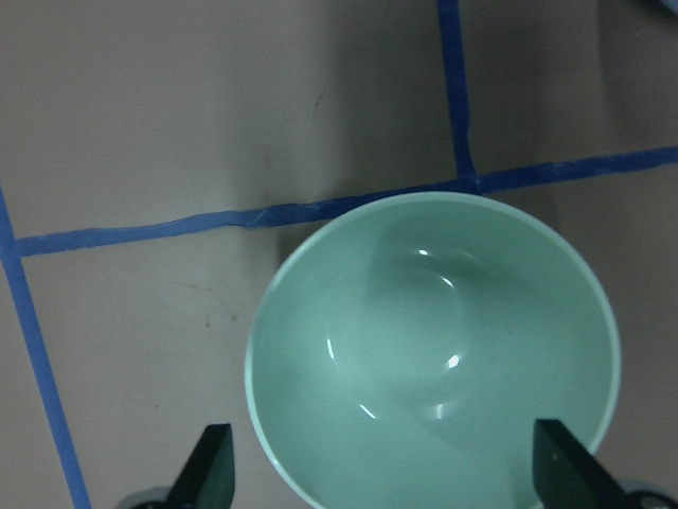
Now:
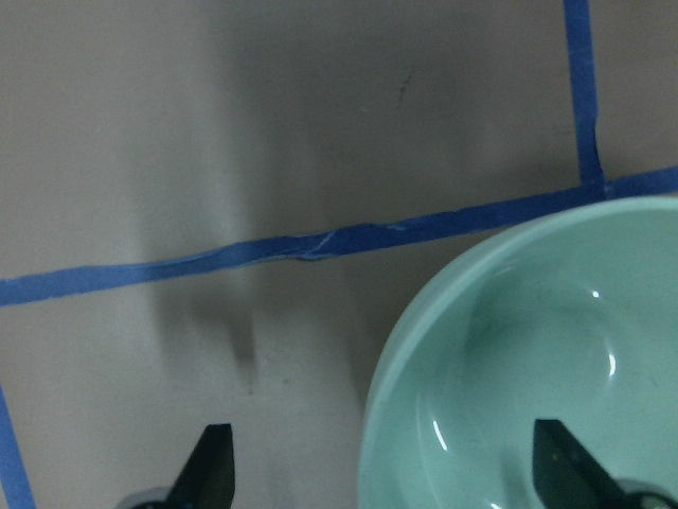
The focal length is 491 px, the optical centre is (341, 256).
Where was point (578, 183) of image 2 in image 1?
[455, 177]
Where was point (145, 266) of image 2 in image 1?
[133, 229]
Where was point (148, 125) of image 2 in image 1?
[134, 130]
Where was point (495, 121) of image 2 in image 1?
[388, 128]
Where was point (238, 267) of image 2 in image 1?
[198, 233]
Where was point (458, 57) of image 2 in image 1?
[358, 81]
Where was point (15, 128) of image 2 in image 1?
[44, 131]
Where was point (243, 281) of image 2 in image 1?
[201, 243]
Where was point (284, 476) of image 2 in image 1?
[232, 387]
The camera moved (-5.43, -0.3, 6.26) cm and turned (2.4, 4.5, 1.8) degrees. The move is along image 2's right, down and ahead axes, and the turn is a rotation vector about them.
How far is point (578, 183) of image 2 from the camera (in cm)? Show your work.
In image 1: (455, 177)
Lens distortion: small
Without the rotation = (455, 177) rotated by (-2.4, -4.5, -1.8) degrees = (412, 196)
Disparity in x = 412 − 578 = -166 px
Pixels from centre = 412 − 341 = 71 px
Depth = (focal length × move right − pixels from centre × move ahead) / disparity = (491 × (-5.43) − 71 × 6.26) / (-166) = (-2666.13 − 444.46) / (-166) = -3110.59 / (-166) = 18.7 cm
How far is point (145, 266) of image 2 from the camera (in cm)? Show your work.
In image 1: (133, 229)
Lens distortion: small
Without the rotation = (133, 229) rotated by (-2.4, -4.5, -1.8) degrees = (86, 256)
Disparity in x = 86 − 145 = -59 px
Pixels from centre = 86 − 341 = -255 px
Depth = (focal length × move right − pixels from centre × move ahead) / disparity = (491 × (-5.43) − (-255) × 6.26) / (-59) = (-2666.13 − (-1596.3)) / (-59) = -1069.83 / (-59) = 18.1 cm
